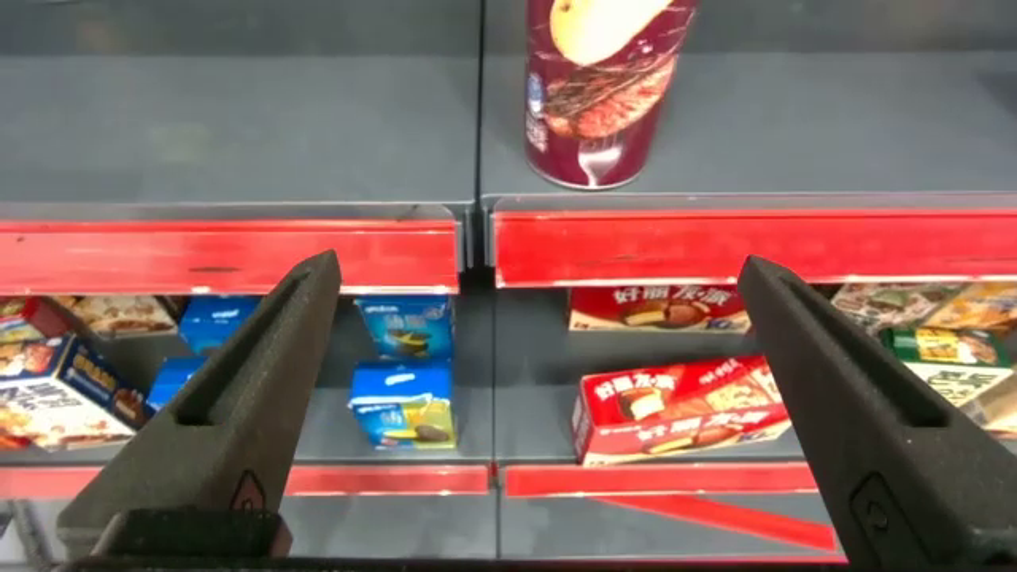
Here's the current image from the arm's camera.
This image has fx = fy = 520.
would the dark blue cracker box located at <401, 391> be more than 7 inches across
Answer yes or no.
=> No.
